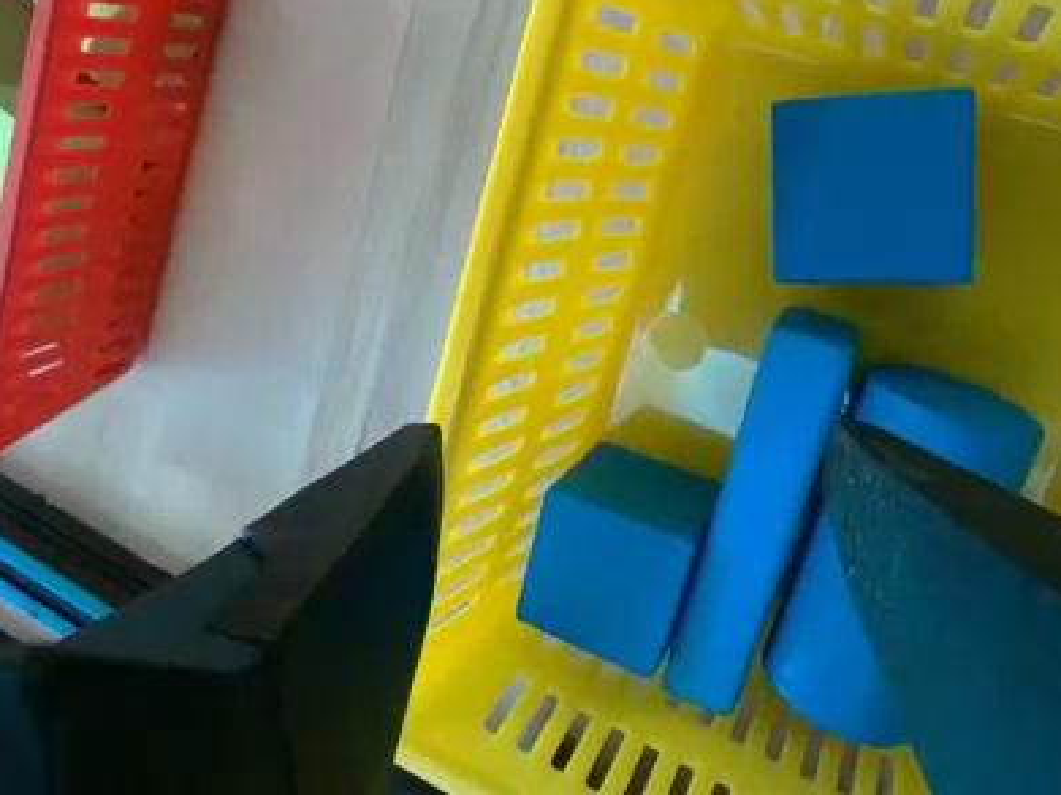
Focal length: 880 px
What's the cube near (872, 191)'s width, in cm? 3.0 cm
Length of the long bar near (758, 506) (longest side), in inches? 3.1 in
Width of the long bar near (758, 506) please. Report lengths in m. 0.015 m
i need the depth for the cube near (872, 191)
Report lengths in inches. 5.4 in
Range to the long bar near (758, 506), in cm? 15.5 cm
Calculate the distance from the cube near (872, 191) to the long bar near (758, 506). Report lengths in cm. 5.8 cm
